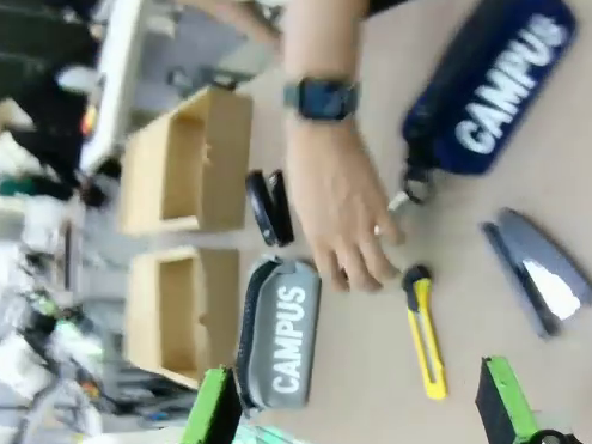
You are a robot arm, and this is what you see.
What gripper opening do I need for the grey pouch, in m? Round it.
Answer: 0.10 m
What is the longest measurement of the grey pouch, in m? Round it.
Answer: 0.21 m
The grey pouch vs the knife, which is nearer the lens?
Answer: the knife
